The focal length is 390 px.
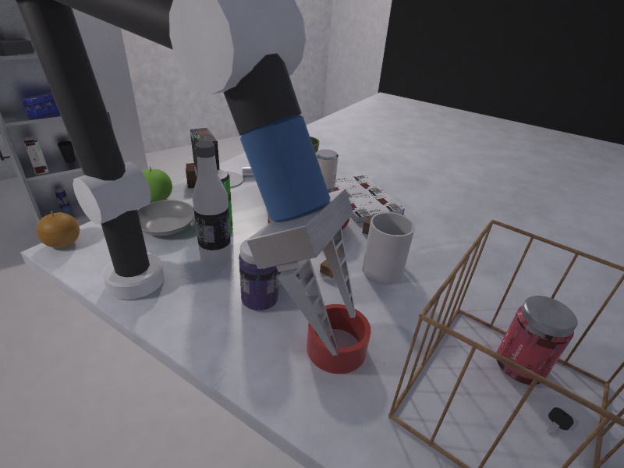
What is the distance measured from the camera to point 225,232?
27.59 inches

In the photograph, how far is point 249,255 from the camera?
582 millimetres

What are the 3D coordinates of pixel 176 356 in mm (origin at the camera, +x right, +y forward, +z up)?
(-196, 560, -178)

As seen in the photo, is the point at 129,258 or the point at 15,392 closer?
the point at 129,258

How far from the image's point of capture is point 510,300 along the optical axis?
2.308ft

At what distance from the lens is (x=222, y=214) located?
0.677 metres

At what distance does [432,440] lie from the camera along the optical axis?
1.536 feet

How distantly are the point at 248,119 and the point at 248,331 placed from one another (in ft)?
1.291

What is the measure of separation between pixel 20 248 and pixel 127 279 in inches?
76.30

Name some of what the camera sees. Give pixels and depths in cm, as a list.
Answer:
- book [366,198]: 95.4 cm
- bowl [165,217]: 85.2 cm
- mug [388,247]: 67.1 cm

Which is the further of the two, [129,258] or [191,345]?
[129,258]

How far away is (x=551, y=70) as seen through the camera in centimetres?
147.7

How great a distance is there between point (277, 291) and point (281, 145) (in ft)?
1.249

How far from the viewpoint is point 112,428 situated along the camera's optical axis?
133.1 cm

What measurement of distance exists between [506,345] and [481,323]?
0.304 feet

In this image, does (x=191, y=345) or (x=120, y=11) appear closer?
(x=120, y=11)

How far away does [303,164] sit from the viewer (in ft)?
1.019

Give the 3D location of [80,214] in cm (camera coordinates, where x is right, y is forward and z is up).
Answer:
(-142.1, 237.5, 12.2)
